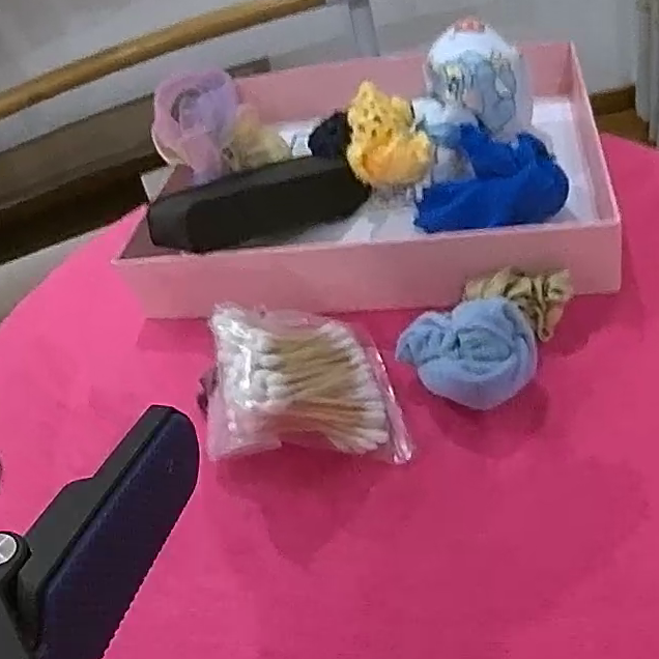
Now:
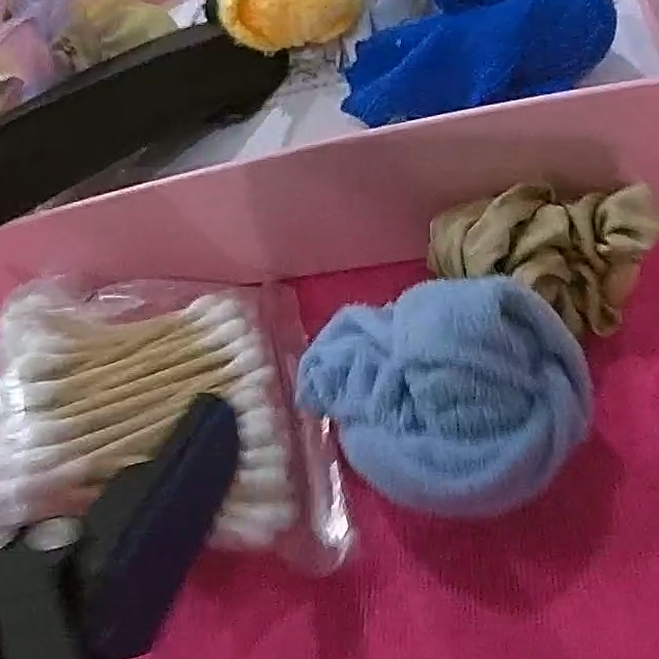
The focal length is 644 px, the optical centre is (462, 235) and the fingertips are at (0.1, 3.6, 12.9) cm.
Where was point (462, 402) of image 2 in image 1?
[483, 345]
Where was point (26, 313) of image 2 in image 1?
[237, 316]
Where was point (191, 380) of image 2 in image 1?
[334, 365]
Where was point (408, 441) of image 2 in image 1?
[458, 362]
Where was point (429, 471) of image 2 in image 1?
[466, 373]
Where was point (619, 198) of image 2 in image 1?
[556, 276]
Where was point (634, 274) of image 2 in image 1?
[560, 313]
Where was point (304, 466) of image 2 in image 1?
[391, 411]
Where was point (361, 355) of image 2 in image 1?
[435, 330]
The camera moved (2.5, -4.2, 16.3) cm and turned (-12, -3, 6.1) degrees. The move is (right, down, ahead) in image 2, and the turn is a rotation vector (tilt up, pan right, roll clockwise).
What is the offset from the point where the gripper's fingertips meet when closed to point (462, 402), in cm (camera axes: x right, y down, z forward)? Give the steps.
Match in image 1: (483, 345)
Lens distortion: small
Corrected for the turn = (483, 345) rotated by (12, 3, -6.1) degrees = (521, 205)
Disparity in y = 205 - 402 = -197 px
Pixels from centre = 205 - 235 = -30 px
Depth = (focal length * move down - pixels from centre * move ahead) / disparity = (644 * (-4.2) - (-30) * 16.3) / (-197) = (-2704.8 - (-489)) / (-197) = -2215.8 / (-197) = 11.2 cm
Right of the camera = (x - centre x) * depth / focal length = (462 - 462) * 11.2 / 644 = 0.0 cm
Down from the camera = (y - centre y) * depth / focal length = (402 - 235) * 11.2 / 644 = 2.9 cm
From the fingertips = (right, down, depth) - fingertips = (0.0, 2.9, 11.2) - (0.1, 3.6, 12.9) = (-0.1, -0.7, -1.7) cm
Between the fingers? maybe
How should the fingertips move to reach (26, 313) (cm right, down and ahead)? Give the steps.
Match in image 1: (237, 316)
Lens distortion: too large to triangulate
Depth: about 13.8 cm
Right of the camera: about -11.3 cm
Down from the camera: about 2.0 cm
From the fingertips = (right, down, depth) - fingertips = (-11.3, 2.0, 13.8) - (0.1, 3.6, 12.9) = (-11.4, -1.6, 0.9) cm
Between the fingers? no
